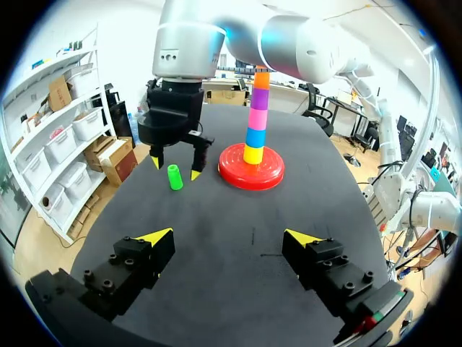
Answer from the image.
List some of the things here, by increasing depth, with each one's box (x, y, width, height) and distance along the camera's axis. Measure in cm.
black desk: [71, 105, 315, 242], 18.7 cm
colorful stacked cup tower: [243, 72, 27, 93], 28.2 cm
green plastic cup: [167, 165, 16, 26], 31.5 cm
red round base: [218, 143, 67, 48], 34.1 cm
cardboard box: [98, 137, 40, 49], 117.7 cm
black office chair: [302, 83, 32, 54], 157.6 cm
cardboard box: [206, 90, 43, 16], 185.0 cm
black desk: [323, 97, 44, 40], 186.9 cm

